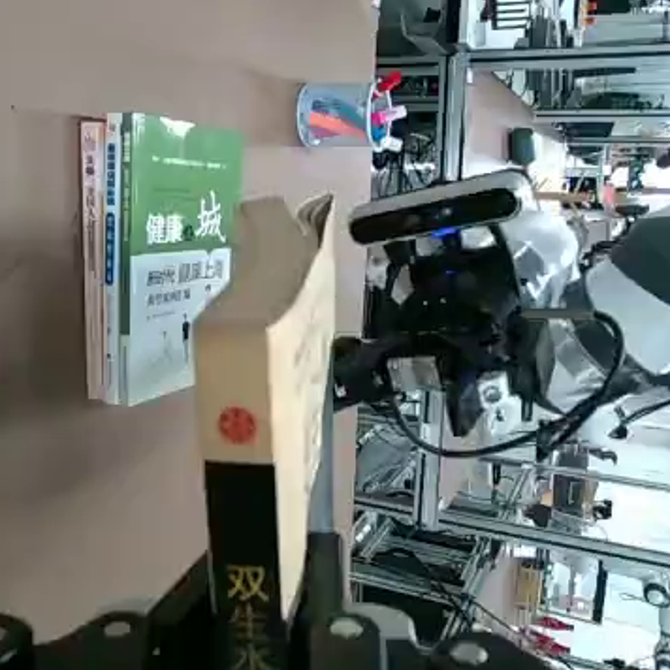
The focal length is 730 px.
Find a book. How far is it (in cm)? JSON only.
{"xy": [170, 172], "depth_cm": 62.1}
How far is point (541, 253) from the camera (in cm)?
45.3
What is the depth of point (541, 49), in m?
1.69
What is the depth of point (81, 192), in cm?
58.5
